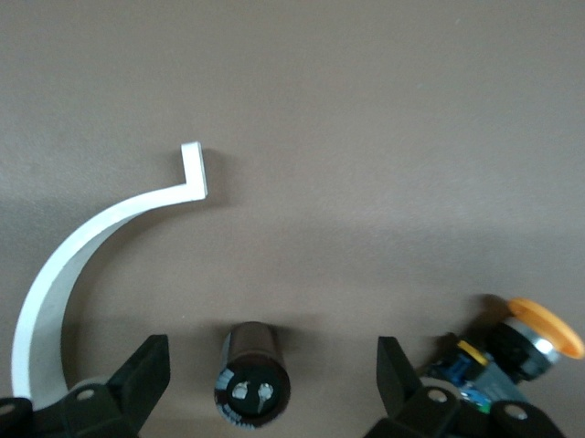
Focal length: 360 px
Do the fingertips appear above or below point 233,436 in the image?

Above

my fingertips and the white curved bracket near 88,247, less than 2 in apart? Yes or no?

No

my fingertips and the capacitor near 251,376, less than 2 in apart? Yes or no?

Yes

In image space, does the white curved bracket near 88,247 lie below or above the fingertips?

Above

